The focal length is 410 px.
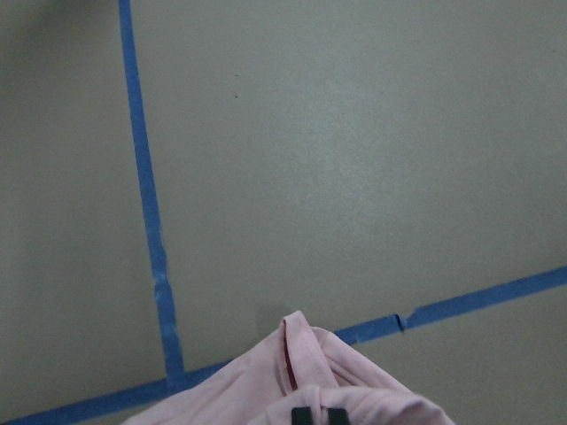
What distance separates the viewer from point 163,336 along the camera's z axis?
0.760 feet

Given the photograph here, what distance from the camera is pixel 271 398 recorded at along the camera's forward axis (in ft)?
0.682

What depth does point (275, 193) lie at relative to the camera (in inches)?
10.66

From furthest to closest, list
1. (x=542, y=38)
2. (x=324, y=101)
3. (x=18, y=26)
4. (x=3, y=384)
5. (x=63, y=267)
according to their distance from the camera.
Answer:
(x=18, y=26) > (x=542, y=38) > (x=324, y=101) > (x=63, y=267) > (x=3, y=384)

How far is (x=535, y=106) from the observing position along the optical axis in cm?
29.7

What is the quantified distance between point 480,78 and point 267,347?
0.251 metres

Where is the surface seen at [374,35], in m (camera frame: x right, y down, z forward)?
(0.073, -0.143, 0.333)

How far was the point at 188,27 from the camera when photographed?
1.125ft

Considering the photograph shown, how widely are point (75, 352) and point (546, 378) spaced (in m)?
0.257

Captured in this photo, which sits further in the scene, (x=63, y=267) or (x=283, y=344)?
(x=63, y=267)

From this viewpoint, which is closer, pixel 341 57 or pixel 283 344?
pixel 283 344

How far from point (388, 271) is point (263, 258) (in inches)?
2.98

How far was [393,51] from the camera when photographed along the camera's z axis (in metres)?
0.324

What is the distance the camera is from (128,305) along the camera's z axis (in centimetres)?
24.0

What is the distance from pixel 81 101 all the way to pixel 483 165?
0.294m

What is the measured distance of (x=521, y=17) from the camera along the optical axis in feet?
1.108

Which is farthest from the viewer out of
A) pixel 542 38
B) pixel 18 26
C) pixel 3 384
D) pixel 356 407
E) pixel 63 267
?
pixel 18 26

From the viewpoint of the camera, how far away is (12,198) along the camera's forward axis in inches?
10.78

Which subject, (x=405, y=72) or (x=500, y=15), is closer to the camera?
(x=405, y=72)

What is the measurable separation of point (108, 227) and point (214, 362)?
111mm

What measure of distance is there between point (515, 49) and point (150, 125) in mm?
288

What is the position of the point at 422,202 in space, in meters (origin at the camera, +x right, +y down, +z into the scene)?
(0.089, -0.006, 0.265)

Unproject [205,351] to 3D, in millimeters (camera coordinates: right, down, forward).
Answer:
(-44, 78, 227)
